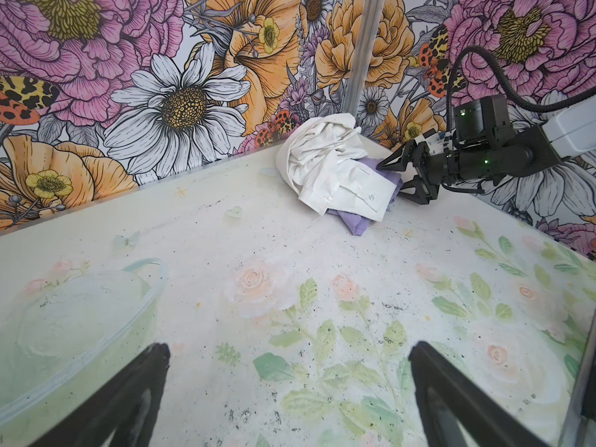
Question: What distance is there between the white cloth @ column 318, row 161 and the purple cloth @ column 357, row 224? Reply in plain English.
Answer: The Euclidean distance from the white cloth @ column 318, row 161 to the purple cloth @ column 357, row 224 measures 0.146 metres.

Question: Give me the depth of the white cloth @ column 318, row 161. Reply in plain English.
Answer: From the lens, the white cloth @ column 318, row 161 is about 0.527 metres away.

